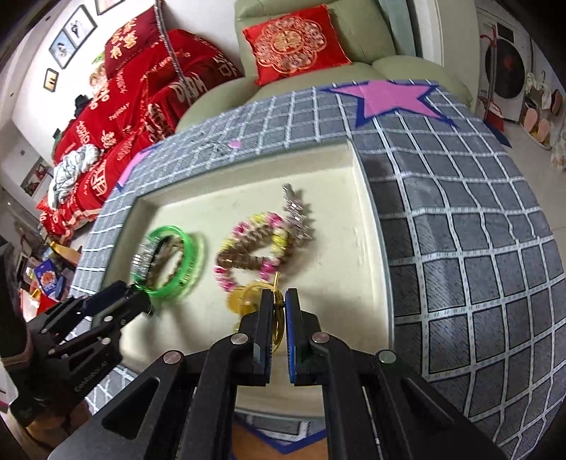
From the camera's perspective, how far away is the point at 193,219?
234 mm

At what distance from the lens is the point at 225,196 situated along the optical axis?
235 millimetres

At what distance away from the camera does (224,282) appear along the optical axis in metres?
0.17

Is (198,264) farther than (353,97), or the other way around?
(353,97)

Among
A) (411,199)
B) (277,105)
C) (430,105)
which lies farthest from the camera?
(277,105)

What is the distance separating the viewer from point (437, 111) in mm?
211

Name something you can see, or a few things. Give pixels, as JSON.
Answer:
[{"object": "pink-and-yellow bead ring", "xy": [255, 248]}, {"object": "yellow cord bracelet", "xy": [248, 301]}]

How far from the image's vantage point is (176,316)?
17.7 centimetres

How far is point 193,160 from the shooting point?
31.6 cm

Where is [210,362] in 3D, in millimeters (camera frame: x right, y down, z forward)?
(-22, 40, 62)

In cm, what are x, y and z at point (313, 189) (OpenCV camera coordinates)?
(3.4, -5.0, 20.0)

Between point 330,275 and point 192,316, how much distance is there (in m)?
0.12

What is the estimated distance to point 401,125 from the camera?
0.21 meters

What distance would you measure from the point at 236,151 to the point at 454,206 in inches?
10.73

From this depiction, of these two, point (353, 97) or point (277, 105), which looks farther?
point (277, 105)

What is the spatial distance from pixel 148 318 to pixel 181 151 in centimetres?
30.6

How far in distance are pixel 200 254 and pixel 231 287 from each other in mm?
57

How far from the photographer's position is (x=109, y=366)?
94 millimetres
